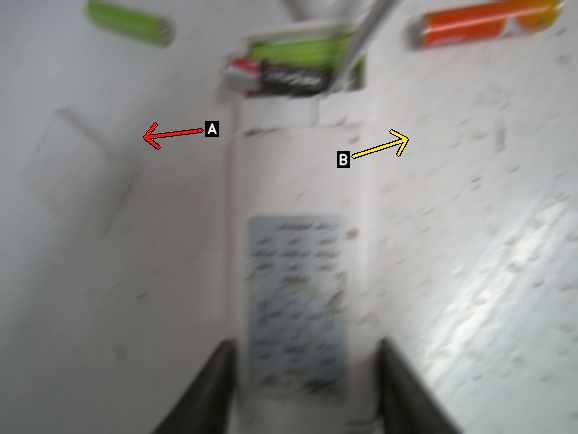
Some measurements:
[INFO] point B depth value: 90 millimetres
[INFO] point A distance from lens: 122 millimetres
